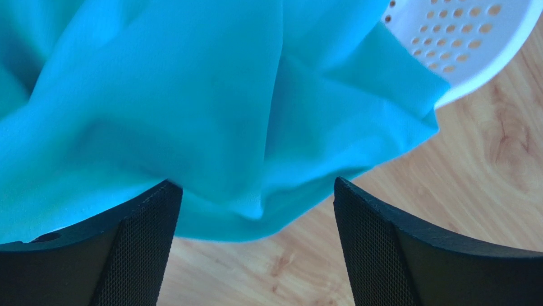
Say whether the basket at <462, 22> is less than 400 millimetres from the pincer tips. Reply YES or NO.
YES

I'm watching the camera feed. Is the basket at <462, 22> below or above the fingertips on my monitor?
above

